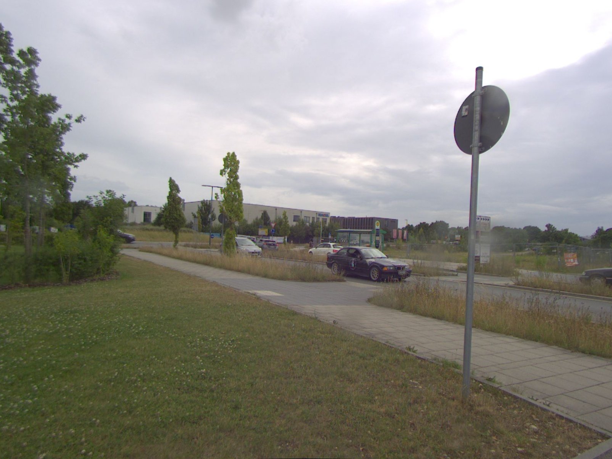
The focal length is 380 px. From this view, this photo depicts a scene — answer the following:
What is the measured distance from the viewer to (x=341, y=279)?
47.0 ft

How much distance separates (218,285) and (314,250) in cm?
1723

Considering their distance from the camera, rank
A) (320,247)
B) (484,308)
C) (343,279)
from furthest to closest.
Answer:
(320,247) → (343,279) → (484,308)

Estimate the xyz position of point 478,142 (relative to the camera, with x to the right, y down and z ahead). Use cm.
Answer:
(155, -75, 337)

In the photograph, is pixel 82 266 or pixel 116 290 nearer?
pixel 116 290

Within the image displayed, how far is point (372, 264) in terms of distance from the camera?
50.8ft

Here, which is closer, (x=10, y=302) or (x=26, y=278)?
(x=10, y=302)

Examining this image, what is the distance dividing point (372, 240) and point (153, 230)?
3664 cm

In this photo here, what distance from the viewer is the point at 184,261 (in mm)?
19685

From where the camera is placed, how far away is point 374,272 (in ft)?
51.0

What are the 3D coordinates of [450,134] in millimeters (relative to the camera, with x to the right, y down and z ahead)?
(1440, -912, 3765)

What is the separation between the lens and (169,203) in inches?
1179

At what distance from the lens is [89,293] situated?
300 inches

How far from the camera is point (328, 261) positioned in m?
18.1

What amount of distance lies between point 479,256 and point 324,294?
693 inches

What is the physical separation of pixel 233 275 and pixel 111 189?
5.20 m

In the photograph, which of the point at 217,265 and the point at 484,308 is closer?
the point at 484,308

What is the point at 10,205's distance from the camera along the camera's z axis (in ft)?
84.7

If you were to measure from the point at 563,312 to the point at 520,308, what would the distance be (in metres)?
1.31

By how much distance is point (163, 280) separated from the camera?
397 inches

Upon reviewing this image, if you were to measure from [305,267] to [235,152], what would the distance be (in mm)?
9725

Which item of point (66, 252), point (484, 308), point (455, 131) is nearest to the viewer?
point (455, 131)

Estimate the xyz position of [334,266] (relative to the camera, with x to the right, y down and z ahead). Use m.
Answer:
(1.14, 1.41, 14.97)
